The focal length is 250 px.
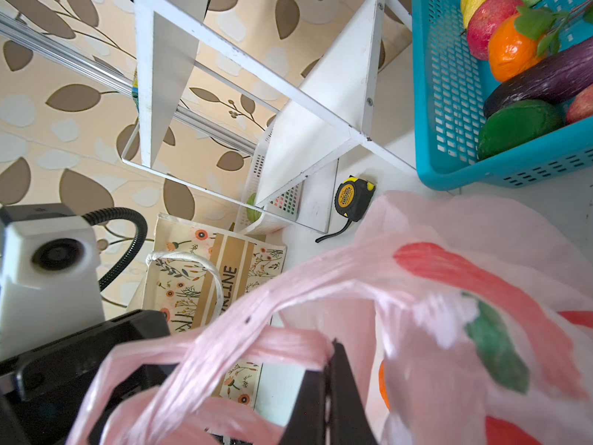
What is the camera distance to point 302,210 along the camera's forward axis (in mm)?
665

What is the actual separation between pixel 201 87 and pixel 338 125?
693 mm

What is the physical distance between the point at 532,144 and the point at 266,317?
183 millimetres

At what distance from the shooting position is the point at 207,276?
0.604 meters

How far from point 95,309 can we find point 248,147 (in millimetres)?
826

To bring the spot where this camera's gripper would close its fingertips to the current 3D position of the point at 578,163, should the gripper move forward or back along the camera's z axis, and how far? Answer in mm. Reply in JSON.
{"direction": "forward", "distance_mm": 76}

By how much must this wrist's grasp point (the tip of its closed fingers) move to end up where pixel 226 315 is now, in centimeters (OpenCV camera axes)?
(-3.7, -1.6, 0.2)

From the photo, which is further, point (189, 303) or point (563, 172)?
point (189, 303)

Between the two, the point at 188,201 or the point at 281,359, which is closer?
the point at 281,359

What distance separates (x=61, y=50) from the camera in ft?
2.439

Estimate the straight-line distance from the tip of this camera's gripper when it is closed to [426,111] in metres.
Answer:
0.236

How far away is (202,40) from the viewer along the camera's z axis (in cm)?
16.8

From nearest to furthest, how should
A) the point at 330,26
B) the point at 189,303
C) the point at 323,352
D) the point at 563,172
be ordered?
1. the point at 323,352
2. the point at 563,172
3. the point at 330,26
4. the point at 189,303

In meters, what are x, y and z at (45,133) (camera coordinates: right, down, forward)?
(-0.631, -0.213, 0.718)

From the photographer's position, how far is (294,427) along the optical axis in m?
0.061

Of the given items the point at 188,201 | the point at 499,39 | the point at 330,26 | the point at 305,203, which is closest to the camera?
the point at 499,39

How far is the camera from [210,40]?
6.58 inches

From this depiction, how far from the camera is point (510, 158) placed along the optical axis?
149 mm

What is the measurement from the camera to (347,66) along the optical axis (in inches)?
11.13

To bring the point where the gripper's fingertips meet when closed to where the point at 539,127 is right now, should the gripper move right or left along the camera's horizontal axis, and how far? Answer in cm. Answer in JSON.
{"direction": "right", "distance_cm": 18.7}

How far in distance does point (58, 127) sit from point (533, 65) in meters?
0.996

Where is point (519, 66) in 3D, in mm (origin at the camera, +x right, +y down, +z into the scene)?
(222, -146, 218)

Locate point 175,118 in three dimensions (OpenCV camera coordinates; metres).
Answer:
(-0.390, -0.323, 0.869)

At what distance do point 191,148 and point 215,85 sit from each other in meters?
0.230

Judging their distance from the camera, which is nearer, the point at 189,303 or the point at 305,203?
the point at 189,303

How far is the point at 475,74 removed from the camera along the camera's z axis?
28.2cm

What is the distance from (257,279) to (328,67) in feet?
1.589
